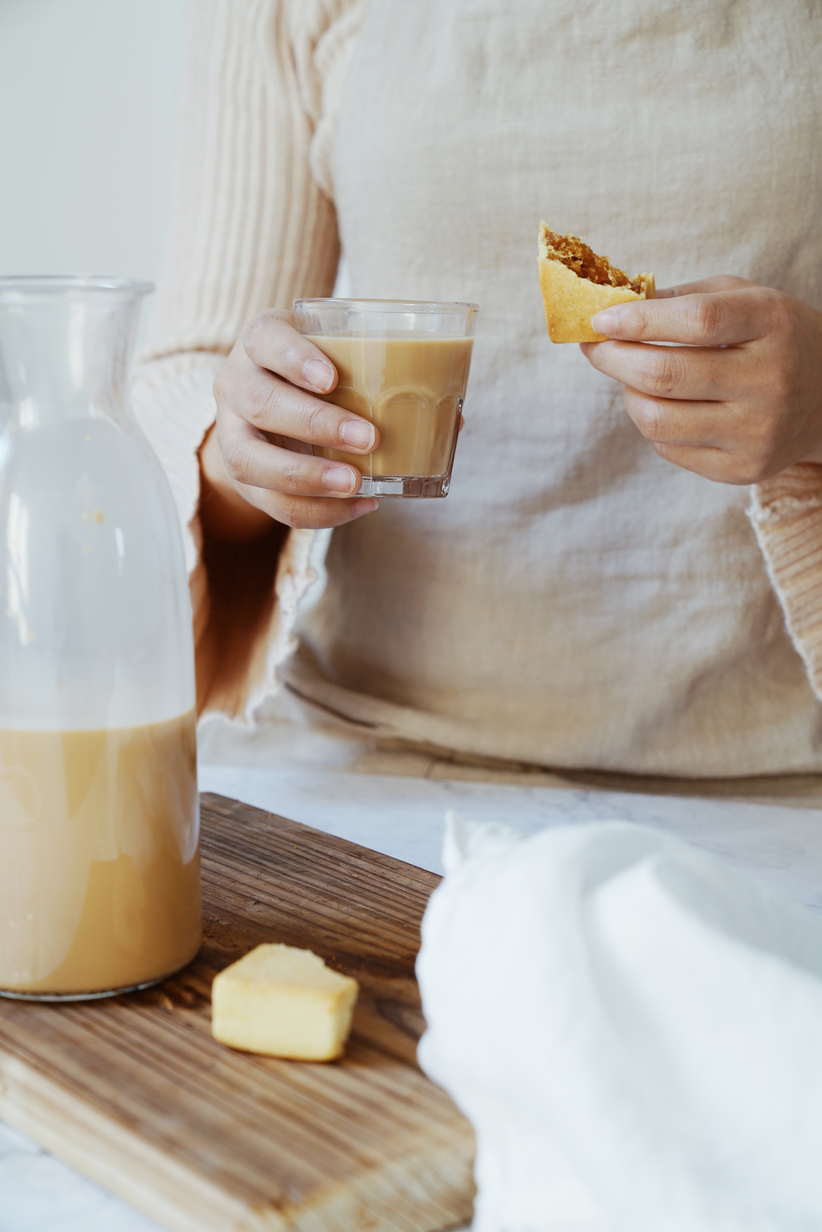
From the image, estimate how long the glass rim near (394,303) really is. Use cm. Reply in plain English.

Roughly 7.7 cm.

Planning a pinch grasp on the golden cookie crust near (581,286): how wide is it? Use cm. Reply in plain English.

Probably around 4.0 cm.

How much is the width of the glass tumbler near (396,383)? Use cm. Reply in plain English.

Something like 8.7 cm.

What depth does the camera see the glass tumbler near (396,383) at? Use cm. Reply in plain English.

Approximately 78.5 cm.

